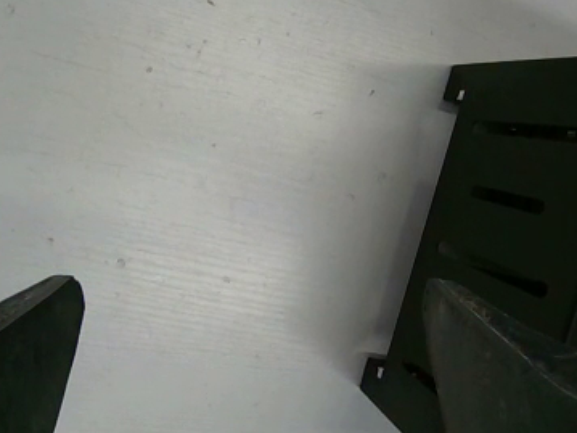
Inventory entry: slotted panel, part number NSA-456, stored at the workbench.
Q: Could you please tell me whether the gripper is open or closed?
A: The gripper is open, with its two fingers set well apart.
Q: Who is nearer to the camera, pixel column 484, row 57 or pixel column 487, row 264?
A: Pixel column 487, row 264 is closer.
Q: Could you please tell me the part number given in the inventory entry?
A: The part number given in the entry is NSA-456.
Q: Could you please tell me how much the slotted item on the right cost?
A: I'm sorry, but the photo doesn't show what it cost, so I can't tell.
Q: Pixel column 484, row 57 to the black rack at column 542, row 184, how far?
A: Close to 11.5 centimetres.
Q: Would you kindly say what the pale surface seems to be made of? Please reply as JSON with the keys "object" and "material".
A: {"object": "pale surface", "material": "apparently painted wood or a wood-grain board"}
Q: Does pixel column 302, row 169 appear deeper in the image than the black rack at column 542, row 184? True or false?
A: True
